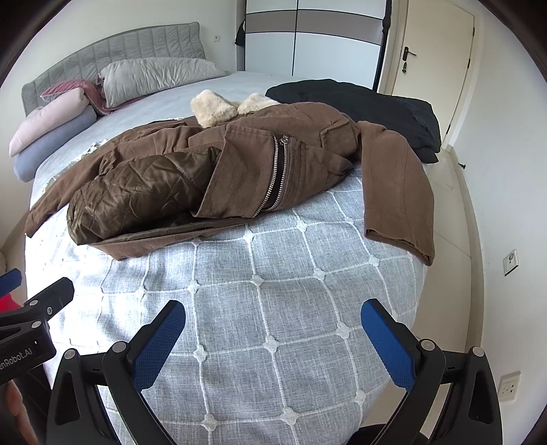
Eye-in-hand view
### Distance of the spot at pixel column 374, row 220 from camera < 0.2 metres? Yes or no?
no

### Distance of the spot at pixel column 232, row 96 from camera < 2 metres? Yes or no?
yes

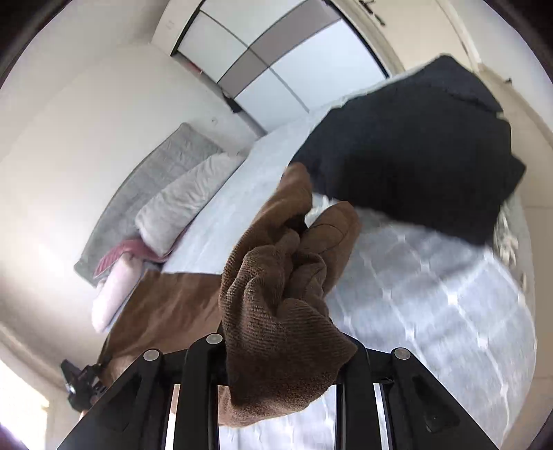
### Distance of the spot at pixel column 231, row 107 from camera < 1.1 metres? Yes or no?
no

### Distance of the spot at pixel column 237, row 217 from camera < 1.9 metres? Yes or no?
yes

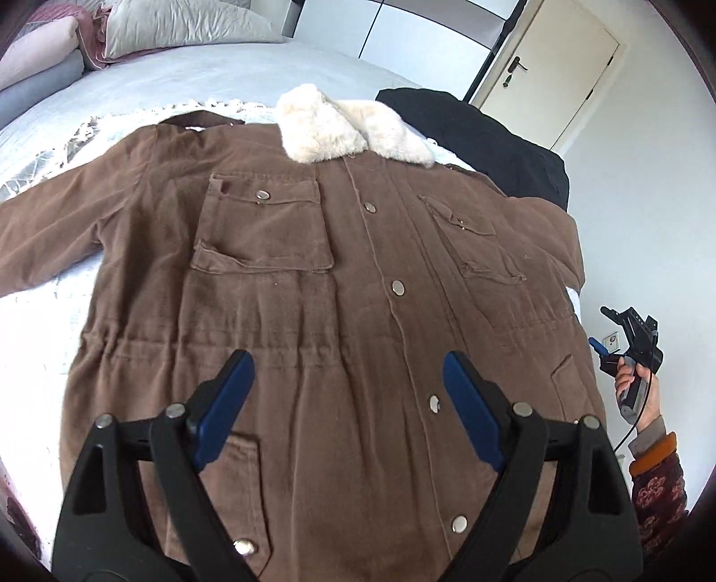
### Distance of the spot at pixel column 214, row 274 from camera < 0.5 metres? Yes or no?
yes

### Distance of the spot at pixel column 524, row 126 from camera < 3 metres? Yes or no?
yes

